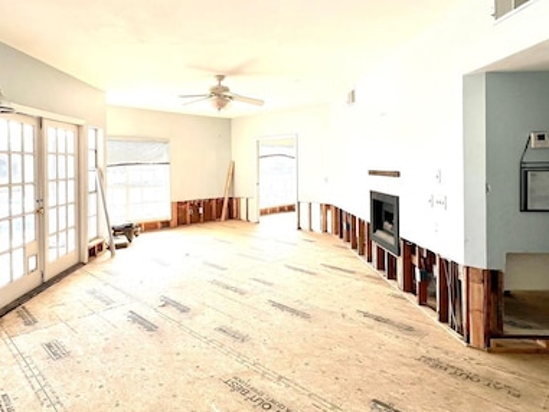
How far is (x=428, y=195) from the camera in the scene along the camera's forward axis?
144 inches

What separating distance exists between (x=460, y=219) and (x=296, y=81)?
10.3 ft

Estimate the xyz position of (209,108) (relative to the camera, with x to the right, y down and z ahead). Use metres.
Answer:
(-1.45, -2.15, 7.65)

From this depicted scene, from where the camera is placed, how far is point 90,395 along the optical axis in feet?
7.70

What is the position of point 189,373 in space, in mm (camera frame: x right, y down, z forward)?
(-625, 1172, 2644)

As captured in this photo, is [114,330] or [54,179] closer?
[114,330]

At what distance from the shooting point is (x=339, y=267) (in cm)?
549

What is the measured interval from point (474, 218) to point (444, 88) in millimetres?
1133

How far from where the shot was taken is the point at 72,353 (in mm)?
2827

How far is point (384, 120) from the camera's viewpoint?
4.62 meters

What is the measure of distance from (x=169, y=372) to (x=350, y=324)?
1.73 meters

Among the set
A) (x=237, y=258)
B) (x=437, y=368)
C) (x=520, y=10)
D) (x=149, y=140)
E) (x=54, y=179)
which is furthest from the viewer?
(x=149, y=140)

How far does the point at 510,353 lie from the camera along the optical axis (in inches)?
128

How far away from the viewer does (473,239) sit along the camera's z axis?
125 inches

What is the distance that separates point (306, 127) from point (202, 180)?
2.92 meters

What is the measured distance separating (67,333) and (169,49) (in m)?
2.92

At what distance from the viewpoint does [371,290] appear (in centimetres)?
456

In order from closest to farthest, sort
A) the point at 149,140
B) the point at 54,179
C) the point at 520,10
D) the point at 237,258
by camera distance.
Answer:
the point at 520,10 → the point at 54,179 → the point at 237,258 → the point at 149,140

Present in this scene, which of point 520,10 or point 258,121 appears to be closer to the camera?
point 520,10

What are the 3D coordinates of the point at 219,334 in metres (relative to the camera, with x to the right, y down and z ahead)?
(-0.50, 1.10, 3.25)

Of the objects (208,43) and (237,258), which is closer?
(208,43)

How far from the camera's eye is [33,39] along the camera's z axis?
10.2 ft

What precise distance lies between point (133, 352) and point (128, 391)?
0.51 m
